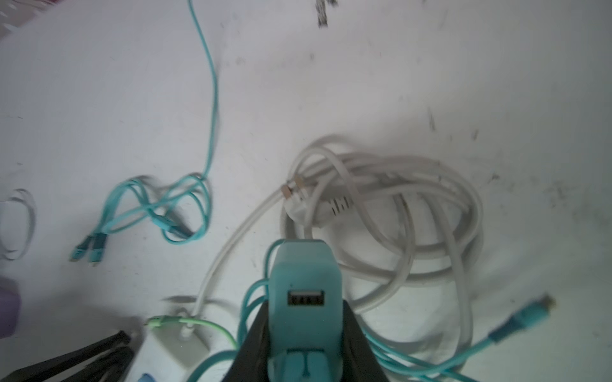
The straight-line distance between pixel (x=375, y=213) and the teal USB charger plug seen at (x=305, y=274) is 0.123 m.
In this image, pixel (x=304, y=90) is behind the teal USB charger plug seen at (x=305, y=274) by roughly 0.142 m.
Between pixel (x=375, y=213) and pixel (x=317, y=281), the greater distance from the camera belongs to pixel (x=375, y=213).
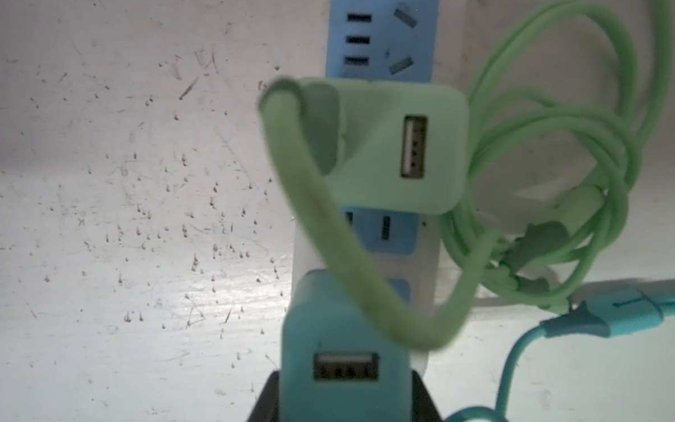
The straight-line distance between the teal charger plug seen at (x=319, y=326) and pixel (x=102, y=394) is 0.170 m.
In this image, pixel (x=368, y=70) is behind the teal charger plug seen at (x=319, y=326) by roughly 0.043 m.
Between pixel (x=102, y=394) and pixel (x=584, y=77), the greater distance from the camera belongs to pixel (x=102, y=394).
